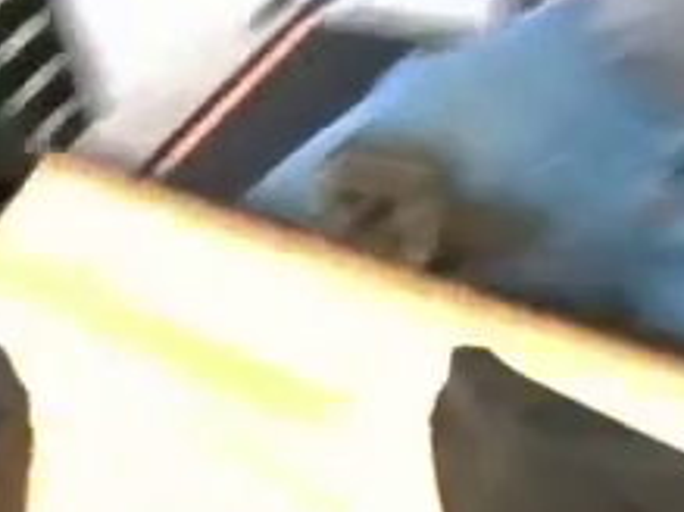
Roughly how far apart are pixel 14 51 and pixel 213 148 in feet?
3.687

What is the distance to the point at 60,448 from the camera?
1.235 feet

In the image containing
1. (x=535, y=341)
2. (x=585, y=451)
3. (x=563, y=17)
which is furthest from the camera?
(x=563, y=17)

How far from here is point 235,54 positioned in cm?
210.2

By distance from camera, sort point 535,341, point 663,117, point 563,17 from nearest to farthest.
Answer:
point 535,341, point 663,117, point 563,17

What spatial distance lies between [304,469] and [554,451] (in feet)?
0.937

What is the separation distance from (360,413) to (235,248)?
108 mm

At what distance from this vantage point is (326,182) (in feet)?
1.333

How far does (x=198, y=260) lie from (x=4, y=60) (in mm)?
376

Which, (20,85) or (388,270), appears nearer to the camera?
(388,270)

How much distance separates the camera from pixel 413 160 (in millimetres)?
395

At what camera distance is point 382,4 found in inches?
85.60

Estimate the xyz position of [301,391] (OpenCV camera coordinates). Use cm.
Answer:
(-1.7, 5.1, 38.9)

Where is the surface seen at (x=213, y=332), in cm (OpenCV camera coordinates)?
(-5.3, 3.1, 41.4)

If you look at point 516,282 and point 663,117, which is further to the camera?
point 663,117

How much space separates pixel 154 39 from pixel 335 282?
6.196 feet

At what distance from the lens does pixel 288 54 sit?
206.9cm

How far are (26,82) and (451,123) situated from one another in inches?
12.68

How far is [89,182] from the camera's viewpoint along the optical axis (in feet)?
1.636

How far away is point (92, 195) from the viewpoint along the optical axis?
491 millimetres

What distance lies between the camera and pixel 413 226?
0.397 m

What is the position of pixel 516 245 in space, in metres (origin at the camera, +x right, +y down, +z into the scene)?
(0.063, -0.004, 0.398)

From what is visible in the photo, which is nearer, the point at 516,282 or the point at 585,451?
the point at 585,451
